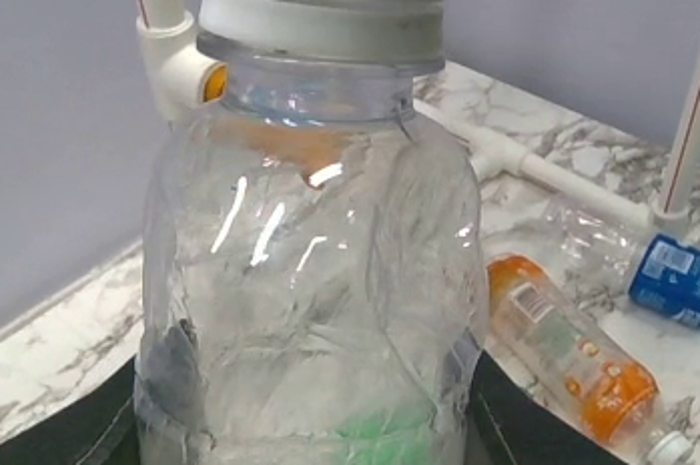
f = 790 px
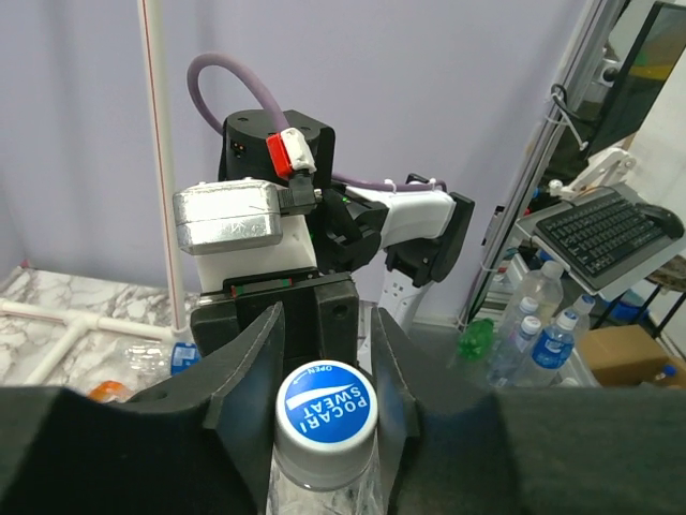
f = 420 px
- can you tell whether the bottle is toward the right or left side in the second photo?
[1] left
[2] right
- [2]
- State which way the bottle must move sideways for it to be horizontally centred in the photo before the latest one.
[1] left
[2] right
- [1]
